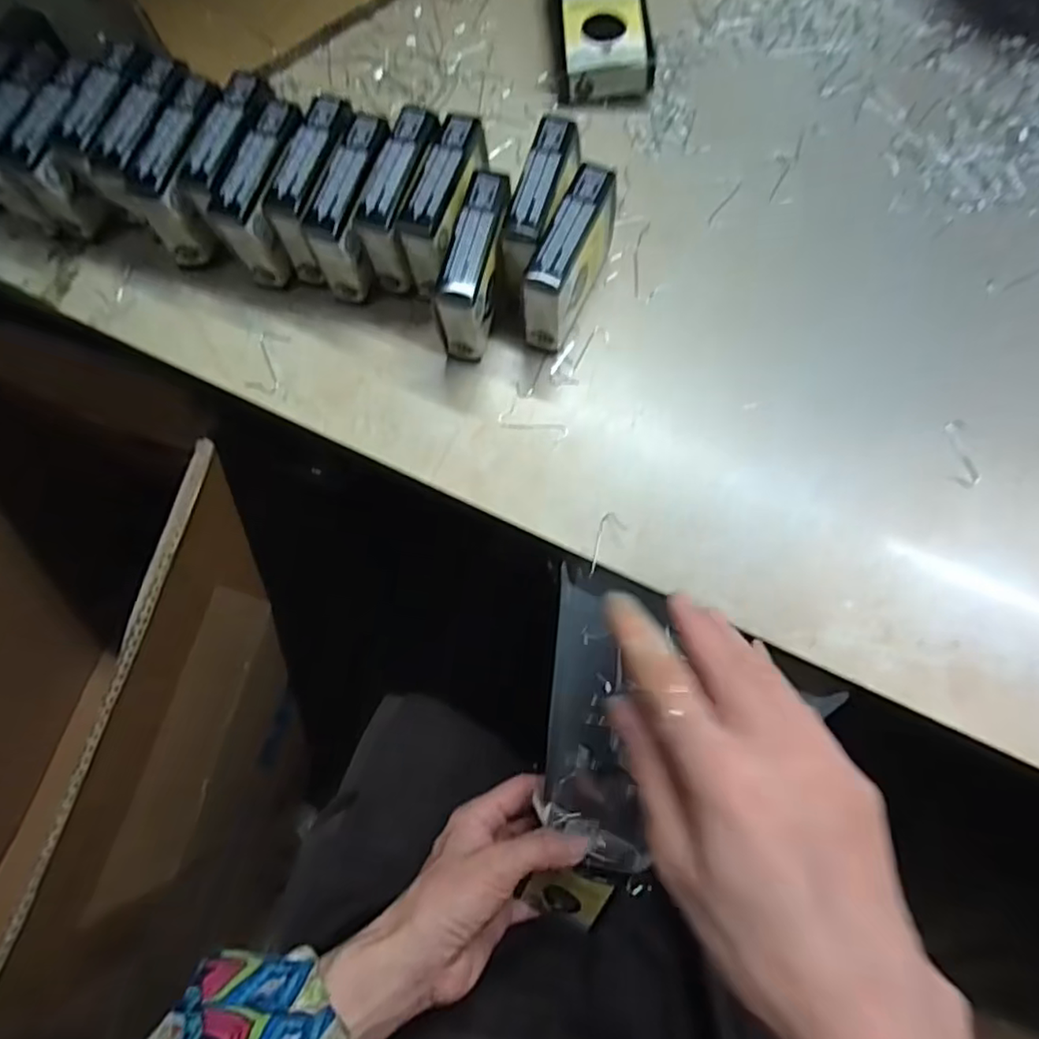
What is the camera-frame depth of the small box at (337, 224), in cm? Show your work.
Opposite edges: (359, 112), (340, 300)
Real span parallel to the image plane ≈ 9.9 cm
Span in pixels = sqrt((359 - 340)^2 + (300 - 112)^2) = 189 px
Focal length ≈ 620 px
Distance from the camera = focal length * real span / span in pixels = 620 * 9.9 / 189 = 32.5 cm
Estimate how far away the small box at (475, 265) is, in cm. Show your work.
Opposite edges: (483, 170), (455, 359)
Real span parallel to the image plane ≈ 9.8 cm
Span in pixels = sqrt((483 - 455)^2 + (359 - 170)^2) = 191 px
Distance from the camera = focal length * real span / span in pixels = 620 * 9.8 / 191 = 31.8 cm
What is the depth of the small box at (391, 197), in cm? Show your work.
Opposite edges: (414, 105), (383, 289)
Real span parallel to the image plane ≈ 9.7 cm
Span in pixels = sqrt((414 - 383)^2 + (289 - 105)^2) = 187 px
Distance from the camera = focal length * real span / span in pixels = 620 * 9.7 / 187 = 32.2 cm
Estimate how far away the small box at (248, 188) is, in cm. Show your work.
Opposite edges: (271, 100), (262, 286)
Real span parallel to the image plane ≈ 9.9 cm
Span in pixels = sqrt((271 - 262)^2 + (286 - 100)^2) = 186 px
Distance from the camera = focal length * real span / span in pixels = 620 * 9.9 / 186 = 33.0 cm
